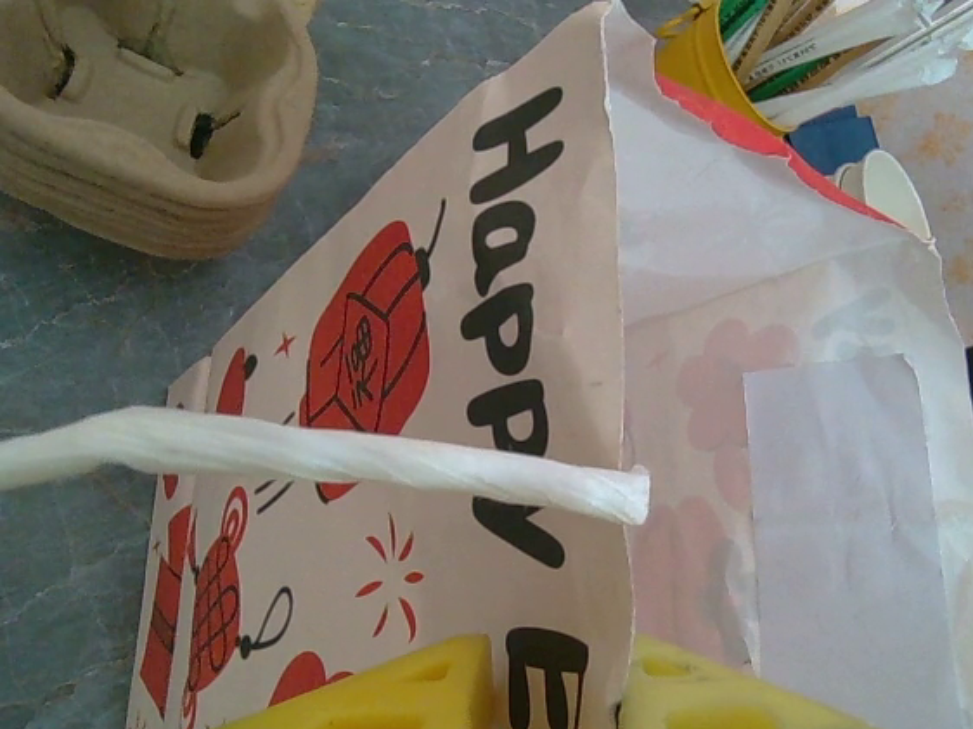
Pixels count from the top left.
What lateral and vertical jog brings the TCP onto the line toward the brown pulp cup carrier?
Left 155 millimetres, up 63 millimetres
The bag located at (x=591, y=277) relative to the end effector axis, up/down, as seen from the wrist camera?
Up 50 millimetres
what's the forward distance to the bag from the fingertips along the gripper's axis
17 millimetres
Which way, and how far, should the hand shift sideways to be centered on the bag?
Right 4 millimetres
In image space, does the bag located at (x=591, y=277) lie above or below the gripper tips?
Above
